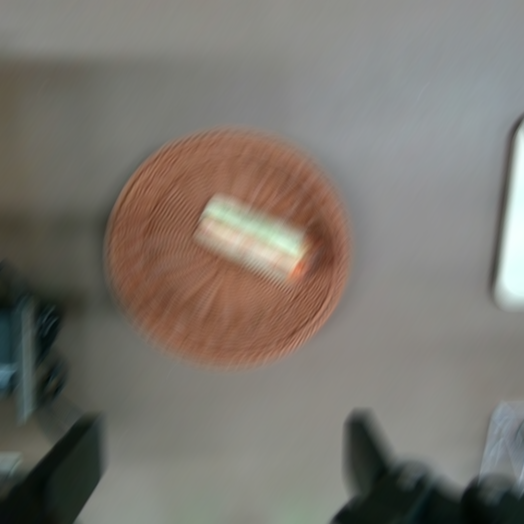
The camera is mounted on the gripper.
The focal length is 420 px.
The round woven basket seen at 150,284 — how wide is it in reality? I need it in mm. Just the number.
291
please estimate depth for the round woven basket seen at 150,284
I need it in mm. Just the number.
551
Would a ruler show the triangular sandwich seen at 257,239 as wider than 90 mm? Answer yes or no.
no
